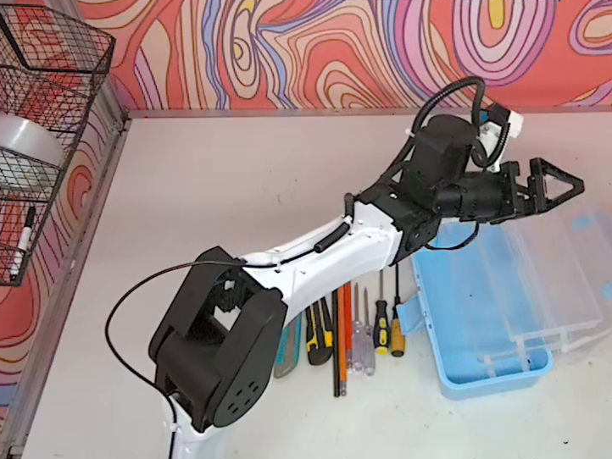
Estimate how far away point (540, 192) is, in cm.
72.2
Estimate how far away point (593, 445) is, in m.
0.837
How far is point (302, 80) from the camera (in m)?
1.224
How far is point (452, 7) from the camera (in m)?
1.115
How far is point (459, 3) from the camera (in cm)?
110.5
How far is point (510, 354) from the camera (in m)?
0.807
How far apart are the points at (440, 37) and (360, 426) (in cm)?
68.7
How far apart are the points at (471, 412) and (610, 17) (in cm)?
73.3
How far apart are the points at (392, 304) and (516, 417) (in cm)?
24.0
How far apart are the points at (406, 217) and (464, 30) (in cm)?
59.7
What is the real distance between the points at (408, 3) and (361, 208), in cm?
57.4
